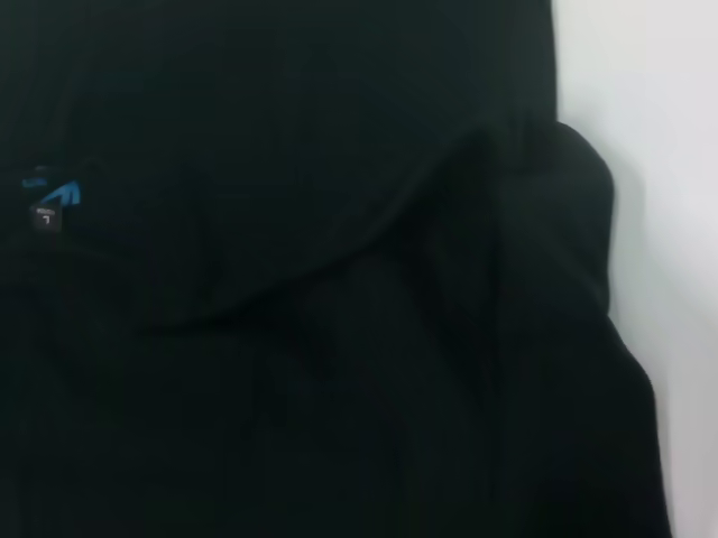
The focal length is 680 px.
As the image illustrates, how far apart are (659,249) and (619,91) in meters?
0.069

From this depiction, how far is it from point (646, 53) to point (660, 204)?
0.220 ft

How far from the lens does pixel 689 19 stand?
0.873 ft

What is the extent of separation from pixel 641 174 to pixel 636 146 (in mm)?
12

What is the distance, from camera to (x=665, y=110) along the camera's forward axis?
0.839 feet

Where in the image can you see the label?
(48,200)

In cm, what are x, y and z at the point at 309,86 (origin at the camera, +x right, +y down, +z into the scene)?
(-2.8, -9.0, 33.2)

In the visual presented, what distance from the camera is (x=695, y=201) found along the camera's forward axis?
0.782ft

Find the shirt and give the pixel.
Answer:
(282, 281)

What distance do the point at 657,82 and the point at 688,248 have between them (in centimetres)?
7.0

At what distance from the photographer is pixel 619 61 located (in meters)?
0.272

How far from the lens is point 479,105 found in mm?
293

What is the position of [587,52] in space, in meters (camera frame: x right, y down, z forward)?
(0.090, -0.090, 0.281)

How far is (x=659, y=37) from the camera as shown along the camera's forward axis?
10.60 inches

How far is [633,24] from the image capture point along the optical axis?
0.277m

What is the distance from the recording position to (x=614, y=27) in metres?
0.280
